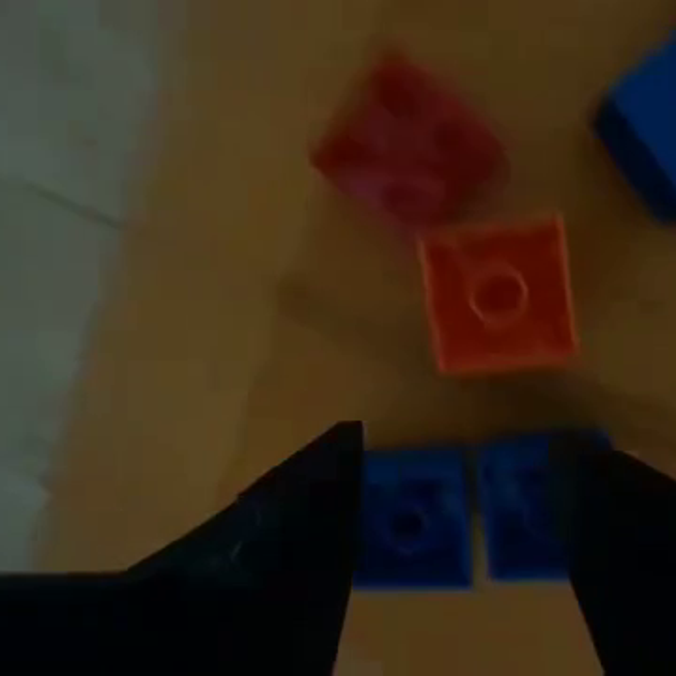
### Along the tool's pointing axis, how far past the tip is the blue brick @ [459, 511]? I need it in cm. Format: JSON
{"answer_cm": 2.9}

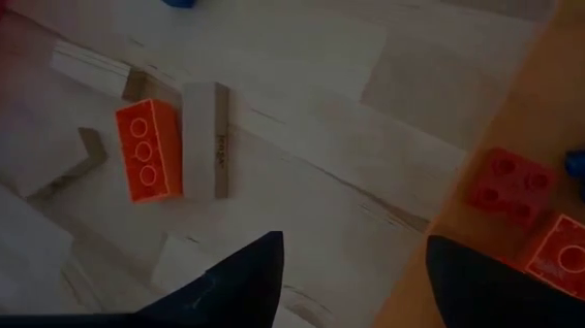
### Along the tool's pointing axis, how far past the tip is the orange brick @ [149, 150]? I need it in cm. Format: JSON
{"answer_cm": 12.3}

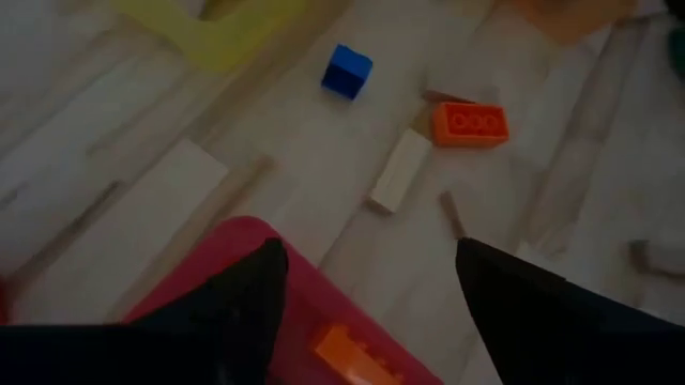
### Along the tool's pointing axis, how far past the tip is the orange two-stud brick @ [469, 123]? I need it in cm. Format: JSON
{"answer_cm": 20.5}

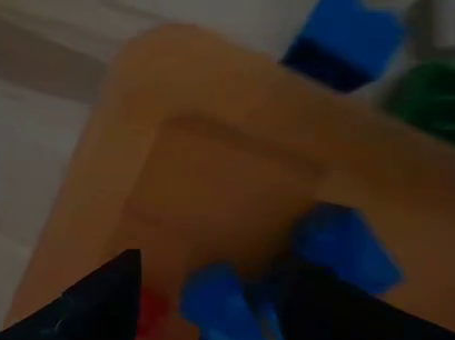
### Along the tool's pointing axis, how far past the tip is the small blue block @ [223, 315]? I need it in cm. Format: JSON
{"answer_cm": 1.6}

